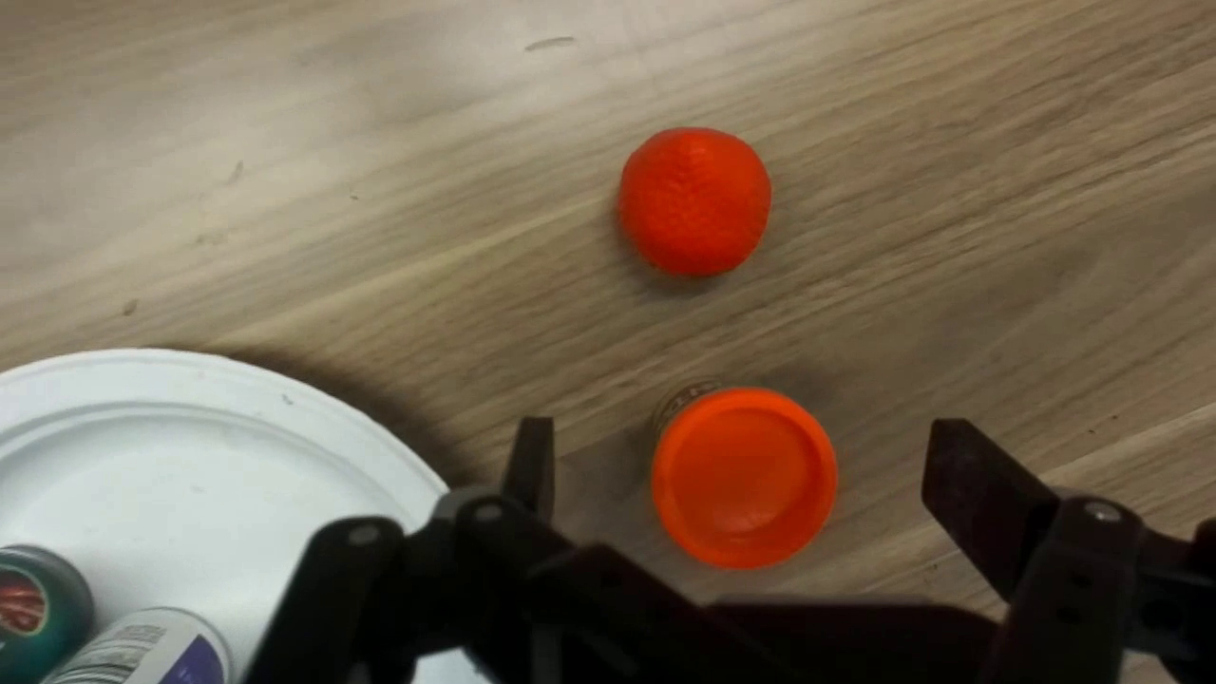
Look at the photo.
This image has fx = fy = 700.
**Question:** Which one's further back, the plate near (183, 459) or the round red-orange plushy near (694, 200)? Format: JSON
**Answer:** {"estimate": "plate"}

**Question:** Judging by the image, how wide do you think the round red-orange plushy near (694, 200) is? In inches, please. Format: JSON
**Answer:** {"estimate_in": 1.7}

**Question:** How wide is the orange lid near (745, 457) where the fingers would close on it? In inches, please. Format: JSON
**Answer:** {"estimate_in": 2.0}

